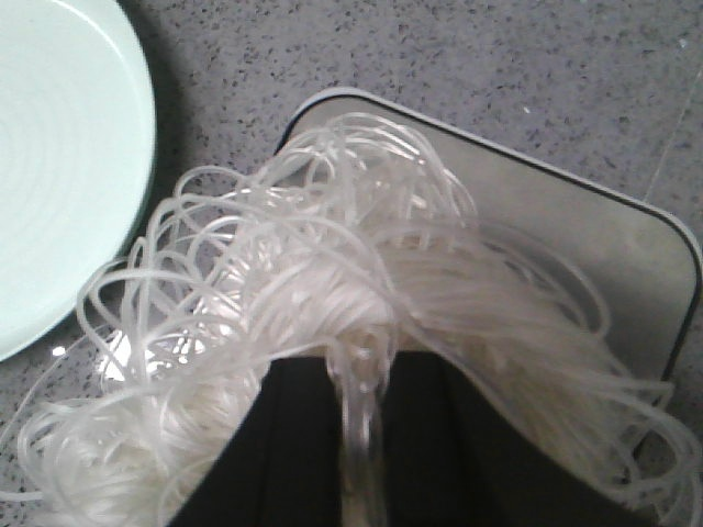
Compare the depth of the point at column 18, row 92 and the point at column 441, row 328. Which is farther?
the point at column 18, row 92

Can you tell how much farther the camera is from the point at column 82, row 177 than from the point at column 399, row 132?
43 mm

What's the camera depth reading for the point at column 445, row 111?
213 mm

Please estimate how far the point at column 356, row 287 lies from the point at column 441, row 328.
21 mm

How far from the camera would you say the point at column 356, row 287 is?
123 mm

